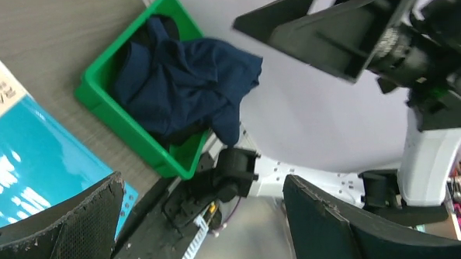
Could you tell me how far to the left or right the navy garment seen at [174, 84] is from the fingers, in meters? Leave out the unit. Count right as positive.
-0.061
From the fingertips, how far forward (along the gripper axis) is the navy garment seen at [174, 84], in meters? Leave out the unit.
0.325
